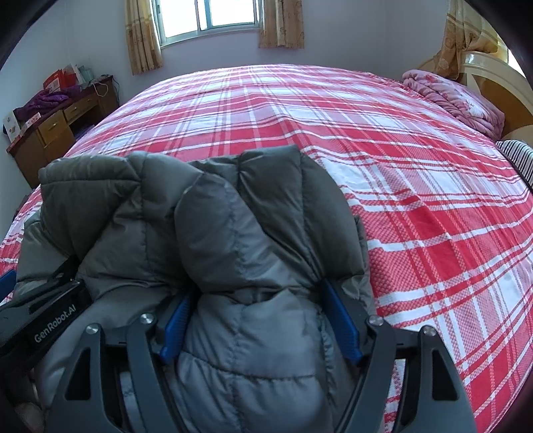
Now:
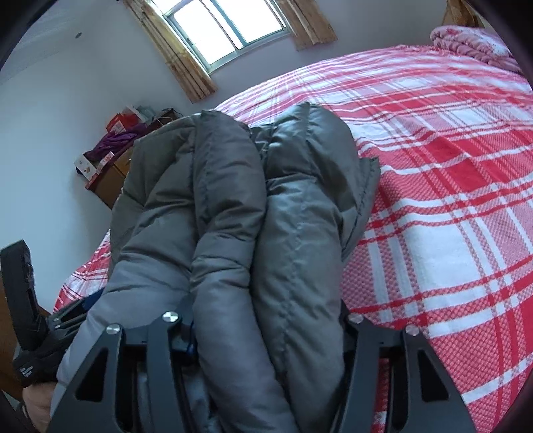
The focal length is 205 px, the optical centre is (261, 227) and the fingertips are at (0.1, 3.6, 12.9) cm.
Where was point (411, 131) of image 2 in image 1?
[394, 189]
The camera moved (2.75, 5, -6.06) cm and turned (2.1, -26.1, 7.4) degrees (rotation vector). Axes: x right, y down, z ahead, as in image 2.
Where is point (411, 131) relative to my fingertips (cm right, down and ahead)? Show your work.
Match in image 1: (394, 189)
Lens distortion: too large to triangulate
Estimated depth: about 16.0 cm
Right of the camera: about 16.5 cm
Down from the camera: about -10.5 cm
From the fingertips = (right, down, depth) - fingertips = (16.5, -10.5, 16.0) - (0.1, 3.6, 12.9) = (16.4, -14.1, 3.1) cm
Between the fingers? no
